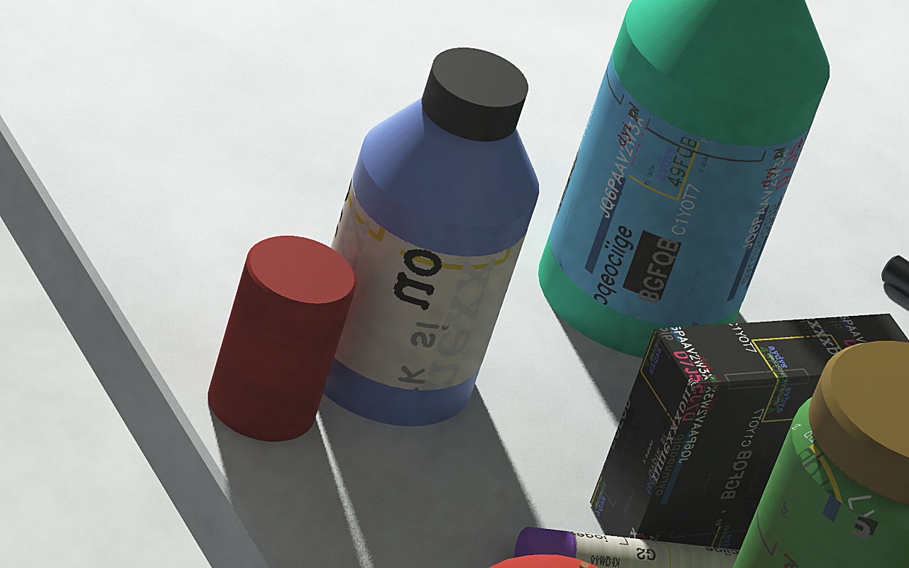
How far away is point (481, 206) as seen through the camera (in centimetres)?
115.4

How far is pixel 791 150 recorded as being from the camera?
1225 mm

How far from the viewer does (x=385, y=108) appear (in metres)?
1.337

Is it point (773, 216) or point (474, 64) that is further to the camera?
point (773, 216)

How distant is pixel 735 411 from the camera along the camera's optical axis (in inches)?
45.20

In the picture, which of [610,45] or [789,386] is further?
[610,45]

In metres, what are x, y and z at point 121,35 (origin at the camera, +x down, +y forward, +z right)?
(-0.086, 1.330, -0.115)

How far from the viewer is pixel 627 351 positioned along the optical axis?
1.259m

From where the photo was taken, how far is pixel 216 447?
1168mm

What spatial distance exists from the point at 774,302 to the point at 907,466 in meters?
0.307

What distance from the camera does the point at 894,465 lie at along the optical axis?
100.2 centimetres

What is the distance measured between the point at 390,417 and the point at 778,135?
15.2 cm

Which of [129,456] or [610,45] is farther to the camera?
[129,456]

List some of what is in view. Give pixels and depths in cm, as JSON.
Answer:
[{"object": "cylinder", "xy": [281, 338], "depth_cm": 115.1}]

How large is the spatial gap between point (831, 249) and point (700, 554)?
0.687 feet

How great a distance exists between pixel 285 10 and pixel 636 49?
0.650 feet

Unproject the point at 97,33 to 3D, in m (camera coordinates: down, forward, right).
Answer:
(-0.087, 1.327, -0.123)

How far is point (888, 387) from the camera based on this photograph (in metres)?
1.024
